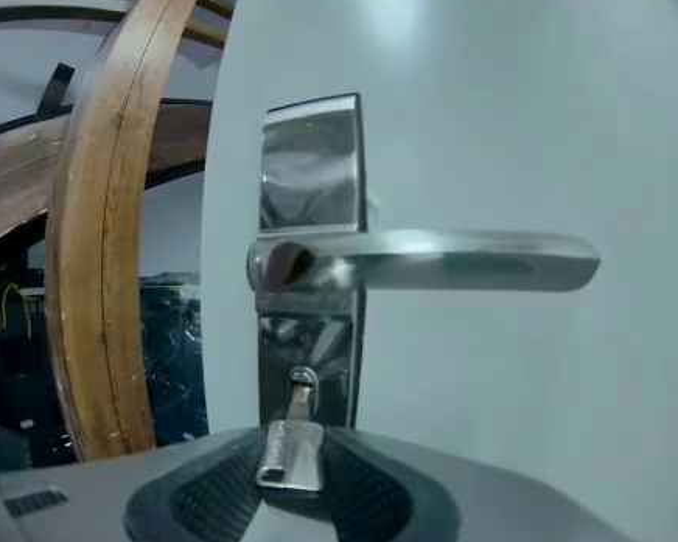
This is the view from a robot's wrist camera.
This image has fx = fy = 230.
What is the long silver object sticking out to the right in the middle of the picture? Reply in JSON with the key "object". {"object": "door handle"}
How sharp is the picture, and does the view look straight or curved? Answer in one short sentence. The picture is a little soft, and the wide-angle view makes straight edges look curved.
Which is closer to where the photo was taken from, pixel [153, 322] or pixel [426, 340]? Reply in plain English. In this photo, of pixel [153, 322] and pixel [426, 340], the one closer to the camera is pixel [426, 340].
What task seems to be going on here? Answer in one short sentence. A key is being used in a door lock.
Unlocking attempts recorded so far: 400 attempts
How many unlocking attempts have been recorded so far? 400 attempts
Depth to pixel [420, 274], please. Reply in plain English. The z-distance from the camera to pixel [420, 274] is 13 cm.
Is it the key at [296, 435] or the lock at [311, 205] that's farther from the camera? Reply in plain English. Comparing the key at [296, 435] with the lock at [311, 205], the object at greater depth is the lock.
